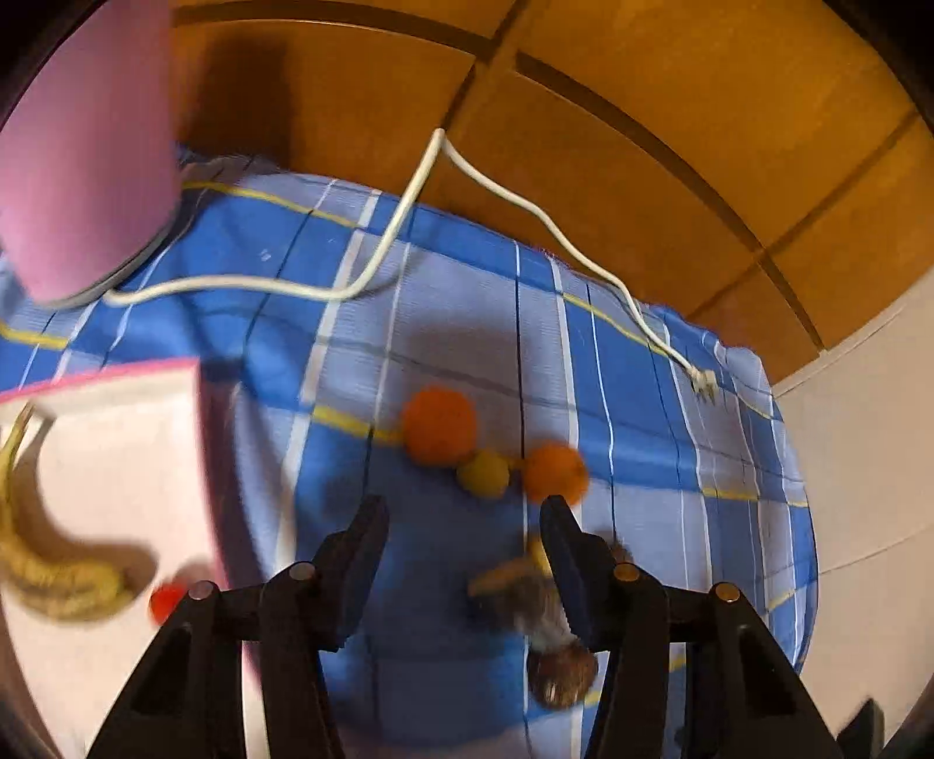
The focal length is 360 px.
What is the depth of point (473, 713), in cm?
13.3
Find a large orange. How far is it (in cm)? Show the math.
Location: (439, 417)
Endpoints: (439, 386), (439, 466)
Apparent size = 466 - 386 = 80 px
True size: about 3.9 cm
Depth = focal length * true size / apparent size = 360 * 3.9 / 80 = 17.6 cm
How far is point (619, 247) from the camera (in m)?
0.331
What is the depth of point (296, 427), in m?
0.157
